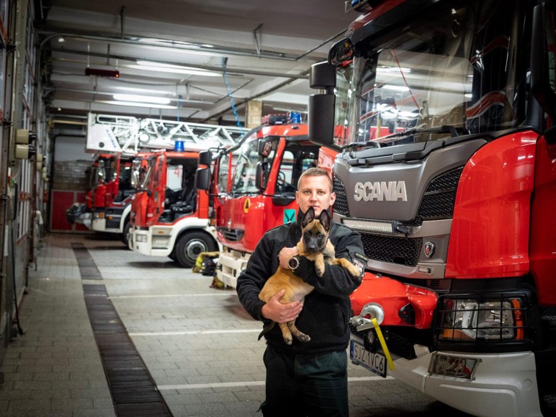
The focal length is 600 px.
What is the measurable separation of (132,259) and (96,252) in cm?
237

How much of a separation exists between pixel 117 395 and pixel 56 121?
25.8 meters

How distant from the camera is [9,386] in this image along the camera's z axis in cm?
550

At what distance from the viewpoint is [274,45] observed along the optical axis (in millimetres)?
14284

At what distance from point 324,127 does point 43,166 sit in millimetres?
14104

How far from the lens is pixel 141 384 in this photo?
5.70 meters

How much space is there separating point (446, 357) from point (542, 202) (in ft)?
3.48

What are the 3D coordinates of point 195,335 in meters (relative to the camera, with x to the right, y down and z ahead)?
(-1.07, 1.66, 7.90)

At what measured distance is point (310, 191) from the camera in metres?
2.95

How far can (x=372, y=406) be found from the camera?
5211mm

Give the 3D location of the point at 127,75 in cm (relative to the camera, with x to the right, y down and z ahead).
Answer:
(-469, -415, 1884)

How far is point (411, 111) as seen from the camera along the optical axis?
4.65 meters

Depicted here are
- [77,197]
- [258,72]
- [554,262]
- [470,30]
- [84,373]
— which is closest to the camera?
[554,262]

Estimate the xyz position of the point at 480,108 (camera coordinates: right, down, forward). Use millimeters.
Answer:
(1311, -651, 3891)

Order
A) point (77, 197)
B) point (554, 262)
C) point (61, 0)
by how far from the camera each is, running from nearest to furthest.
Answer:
1. point (554, 262)
2. point (61, 0)
3. point (77, 197)

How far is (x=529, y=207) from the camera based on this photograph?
351cm

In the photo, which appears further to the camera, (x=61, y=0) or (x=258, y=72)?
(x=258, y=72)

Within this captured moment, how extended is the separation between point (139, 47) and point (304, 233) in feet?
45.2

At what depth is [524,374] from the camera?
3.34 meters

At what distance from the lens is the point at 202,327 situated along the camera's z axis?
8.40 meters

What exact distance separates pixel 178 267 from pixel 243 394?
10359 mm

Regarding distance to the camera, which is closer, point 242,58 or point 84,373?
point 84,373

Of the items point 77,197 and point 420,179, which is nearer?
point 420,179
